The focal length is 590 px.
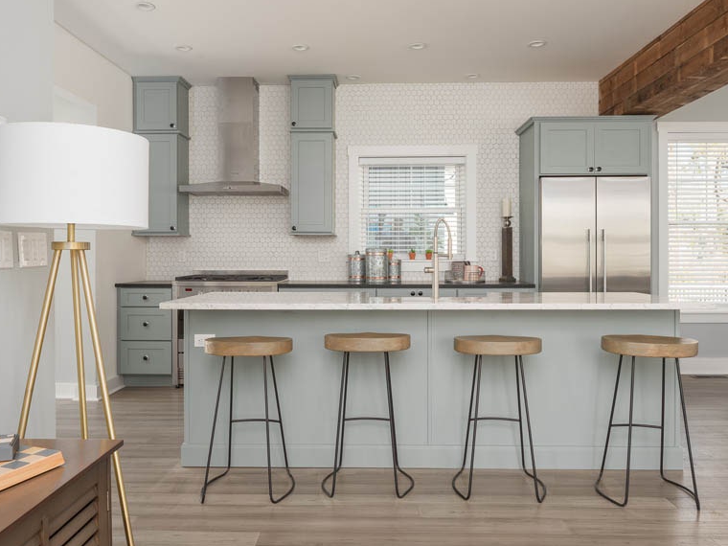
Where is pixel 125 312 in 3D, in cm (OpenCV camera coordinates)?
(-219, 37, 544)

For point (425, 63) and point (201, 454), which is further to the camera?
point (425, 63)

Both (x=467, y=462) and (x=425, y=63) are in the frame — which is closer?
(x=467, y=462)

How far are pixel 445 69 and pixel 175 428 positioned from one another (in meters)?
3.93

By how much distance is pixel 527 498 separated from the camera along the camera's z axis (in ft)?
9.55

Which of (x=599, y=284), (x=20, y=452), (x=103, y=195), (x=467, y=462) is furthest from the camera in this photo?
(x=599, y=284)

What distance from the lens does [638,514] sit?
2.74m

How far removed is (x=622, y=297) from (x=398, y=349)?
1.48 m

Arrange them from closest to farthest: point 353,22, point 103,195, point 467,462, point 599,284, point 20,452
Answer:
point 20,452, point 103,195, point 467,462, point 353,22, point 599,284

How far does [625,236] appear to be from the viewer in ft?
17.5

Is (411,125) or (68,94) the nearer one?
(68,94)

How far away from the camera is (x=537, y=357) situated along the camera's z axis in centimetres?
339

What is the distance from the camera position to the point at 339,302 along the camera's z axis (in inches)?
125

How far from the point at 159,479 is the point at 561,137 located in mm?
4331

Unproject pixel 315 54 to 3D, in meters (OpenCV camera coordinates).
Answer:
(-0.42, -1.91, 5.17)

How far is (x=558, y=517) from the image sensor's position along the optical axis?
2.68 metres

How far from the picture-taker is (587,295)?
3.61 meters

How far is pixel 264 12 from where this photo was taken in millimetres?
4325

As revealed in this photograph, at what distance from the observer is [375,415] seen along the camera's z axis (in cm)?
337

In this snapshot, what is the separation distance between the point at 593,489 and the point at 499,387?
27.6 inches

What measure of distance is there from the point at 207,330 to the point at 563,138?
3700 mm

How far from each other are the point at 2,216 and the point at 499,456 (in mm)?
2746

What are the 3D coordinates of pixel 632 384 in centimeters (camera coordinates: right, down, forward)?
(136, 56, 298)
